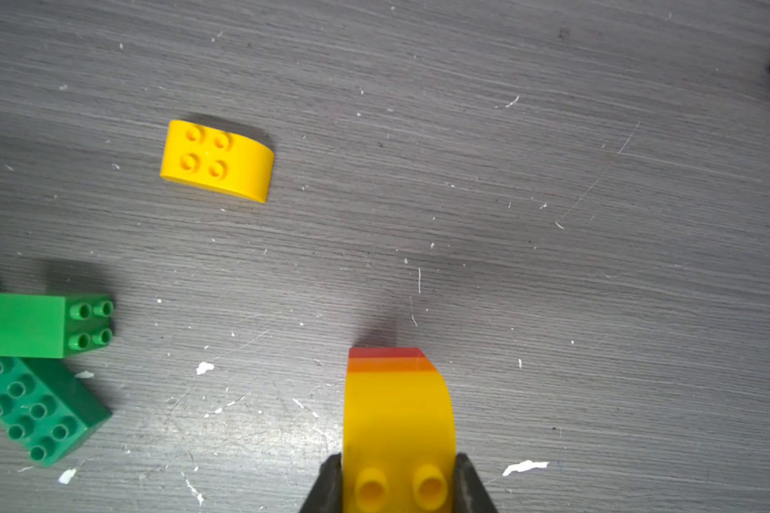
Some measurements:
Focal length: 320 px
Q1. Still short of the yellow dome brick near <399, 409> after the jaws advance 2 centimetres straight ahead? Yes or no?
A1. no

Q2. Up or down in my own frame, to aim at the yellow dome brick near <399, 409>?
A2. up

